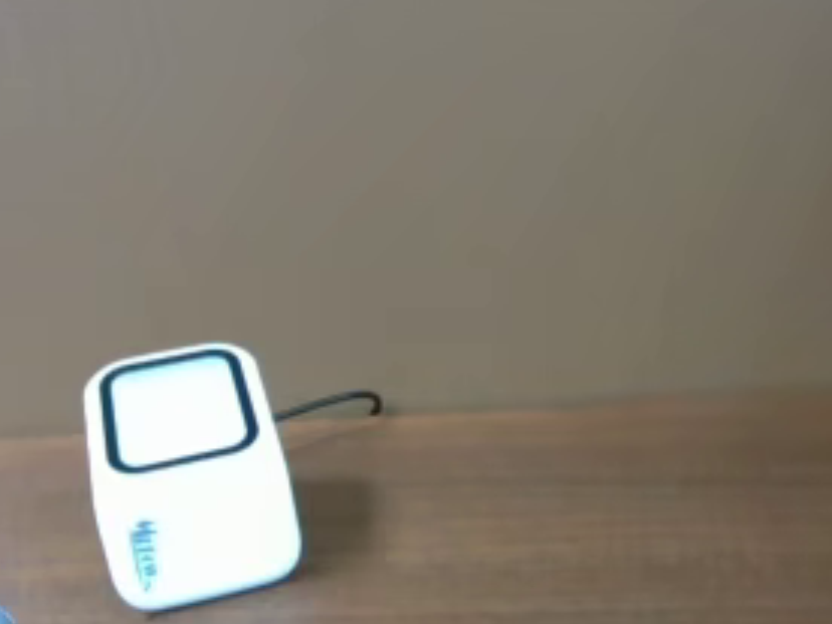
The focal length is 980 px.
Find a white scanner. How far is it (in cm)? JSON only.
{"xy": [197, 520], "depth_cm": 45.0}
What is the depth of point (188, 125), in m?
0.566
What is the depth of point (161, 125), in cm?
56.8
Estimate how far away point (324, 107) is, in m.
0.555
